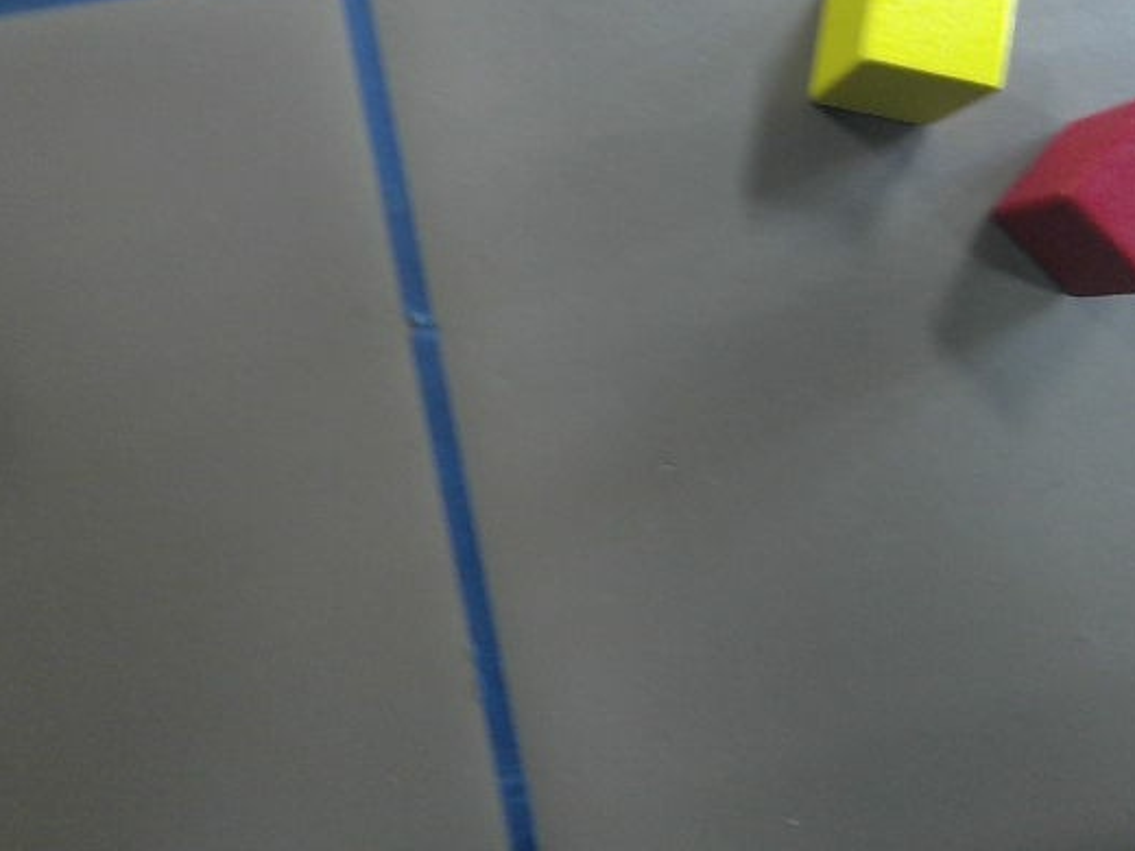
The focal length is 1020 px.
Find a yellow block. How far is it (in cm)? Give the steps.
Location: (922, 1)
Opposite edges: (823, 6), (1010, 43)
Apparent span = √((1010 − 823)² + (43 − 6)²) = 191 px
Actual span ≈ 6.7 cm
Depth = focal length × actual span ÷ apparent span = 1020 × 6.7 ÷ 191 = 35.8 cm
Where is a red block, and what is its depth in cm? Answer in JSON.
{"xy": [1120, 197], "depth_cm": 34.0}
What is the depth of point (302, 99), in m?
0.352
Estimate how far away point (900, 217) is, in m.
0.381
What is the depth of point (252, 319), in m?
0.348
